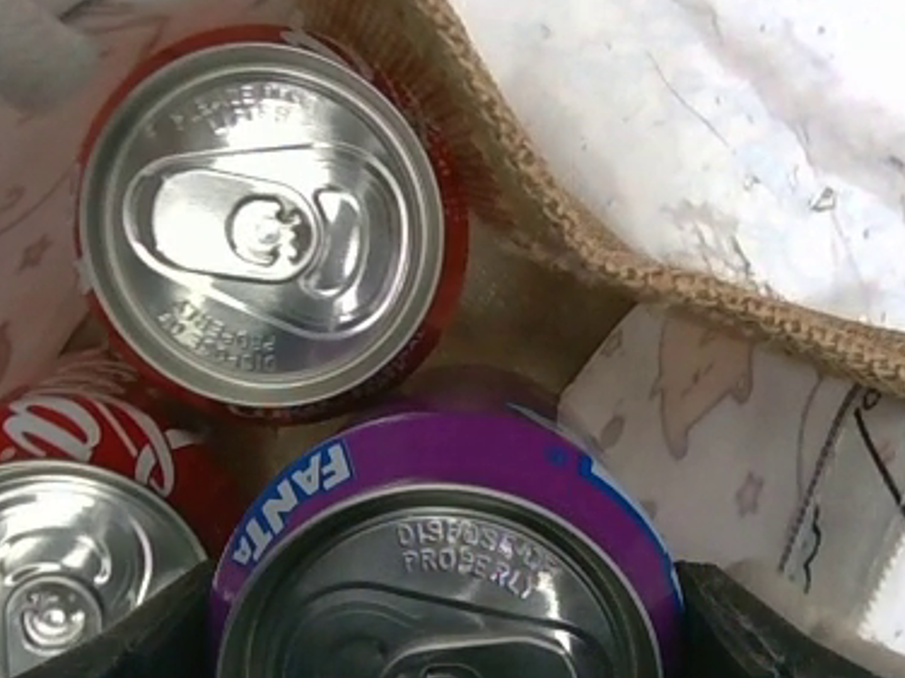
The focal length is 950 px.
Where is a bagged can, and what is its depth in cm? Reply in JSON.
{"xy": [271, 228], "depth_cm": 14.4}
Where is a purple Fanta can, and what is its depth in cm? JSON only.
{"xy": [450, 601], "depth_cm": 11.3}
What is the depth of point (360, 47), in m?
0.139
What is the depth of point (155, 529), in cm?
15.2
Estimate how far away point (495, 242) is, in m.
0.264
